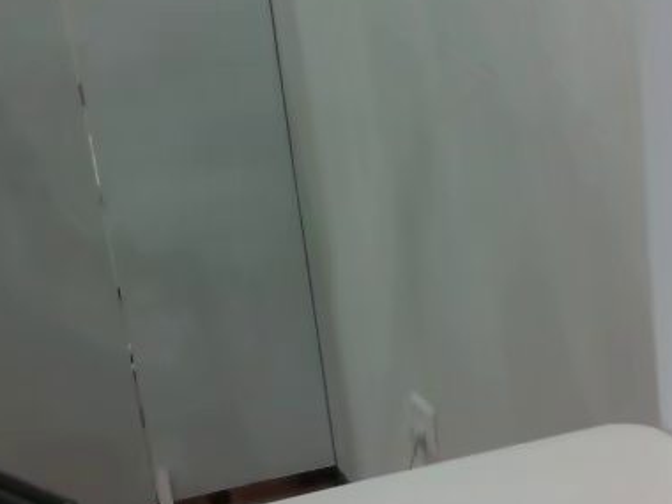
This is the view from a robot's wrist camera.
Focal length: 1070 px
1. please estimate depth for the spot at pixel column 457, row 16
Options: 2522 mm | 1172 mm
1172 mm
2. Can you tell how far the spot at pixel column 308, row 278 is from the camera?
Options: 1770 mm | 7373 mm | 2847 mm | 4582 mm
1770 mm
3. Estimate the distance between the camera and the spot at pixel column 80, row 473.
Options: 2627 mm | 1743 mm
1743 mm
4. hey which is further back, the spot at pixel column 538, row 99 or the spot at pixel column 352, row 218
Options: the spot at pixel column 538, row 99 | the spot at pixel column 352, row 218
the spot at pixel column 352, row 218
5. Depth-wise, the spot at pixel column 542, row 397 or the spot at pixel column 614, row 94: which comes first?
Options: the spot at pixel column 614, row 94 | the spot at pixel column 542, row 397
the spot at pixel column 614, row 94
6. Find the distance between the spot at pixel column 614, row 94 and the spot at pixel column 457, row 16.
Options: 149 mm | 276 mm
276 mm
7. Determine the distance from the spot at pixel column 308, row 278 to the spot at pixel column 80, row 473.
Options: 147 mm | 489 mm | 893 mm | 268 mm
489 mm
